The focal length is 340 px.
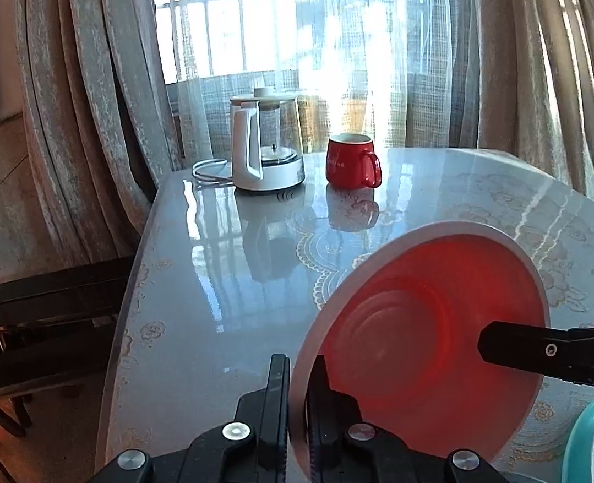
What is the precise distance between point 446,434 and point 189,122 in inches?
37.59

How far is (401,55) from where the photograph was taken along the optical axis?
3.204 ft

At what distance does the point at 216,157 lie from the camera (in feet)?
3.166

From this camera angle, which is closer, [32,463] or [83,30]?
[83,30]

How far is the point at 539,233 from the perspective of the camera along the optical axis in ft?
1.501

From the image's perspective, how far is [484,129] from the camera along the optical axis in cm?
100.9

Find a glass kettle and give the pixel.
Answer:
[265, 150]

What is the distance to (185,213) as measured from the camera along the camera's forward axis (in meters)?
0.540

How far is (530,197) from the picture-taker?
0.587 m

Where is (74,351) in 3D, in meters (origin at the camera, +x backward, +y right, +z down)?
(-0.738, -0.608, 0.285)

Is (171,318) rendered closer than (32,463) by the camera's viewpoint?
Yes

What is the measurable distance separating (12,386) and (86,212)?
1.964ft

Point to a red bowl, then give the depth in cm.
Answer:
[430, 348], 14.6 cm

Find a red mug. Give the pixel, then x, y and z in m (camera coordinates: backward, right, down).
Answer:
(350, 161), at (-0.559, 0.090, -0.138)

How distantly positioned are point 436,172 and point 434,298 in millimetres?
613

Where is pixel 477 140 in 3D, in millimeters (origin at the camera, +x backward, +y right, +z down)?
(-1055, 643, -376)

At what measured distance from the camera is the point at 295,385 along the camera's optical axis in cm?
8.9

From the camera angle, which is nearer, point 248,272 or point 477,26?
point 248,272

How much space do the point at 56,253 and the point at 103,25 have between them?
2.655 feet

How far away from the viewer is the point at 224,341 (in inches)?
11.68
